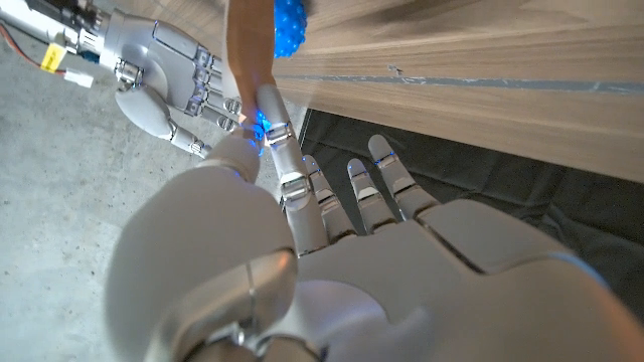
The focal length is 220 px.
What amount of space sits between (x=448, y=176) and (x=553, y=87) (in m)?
0.34

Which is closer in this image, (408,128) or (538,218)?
(538,218)

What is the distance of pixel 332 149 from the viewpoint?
0.82 metres

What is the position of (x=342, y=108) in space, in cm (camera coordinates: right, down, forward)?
(7.2, -20.6, 63.7)

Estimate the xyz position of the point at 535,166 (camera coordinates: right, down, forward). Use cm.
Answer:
(41.0, -3.5, 42.0)

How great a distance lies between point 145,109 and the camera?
0.26 m

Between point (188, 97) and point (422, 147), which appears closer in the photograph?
point (188, 97)

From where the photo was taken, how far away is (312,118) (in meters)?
0.92

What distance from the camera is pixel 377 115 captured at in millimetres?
545

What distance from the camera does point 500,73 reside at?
217 millimetres

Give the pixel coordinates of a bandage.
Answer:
(248, 55)

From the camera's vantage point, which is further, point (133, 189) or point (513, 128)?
point (133, 189)

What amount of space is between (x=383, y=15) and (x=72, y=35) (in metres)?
0.31

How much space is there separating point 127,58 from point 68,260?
0.72 metres

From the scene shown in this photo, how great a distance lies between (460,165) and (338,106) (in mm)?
336

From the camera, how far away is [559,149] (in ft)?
1.04

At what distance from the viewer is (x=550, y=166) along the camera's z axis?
40.4 cm

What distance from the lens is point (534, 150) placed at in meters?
0.36
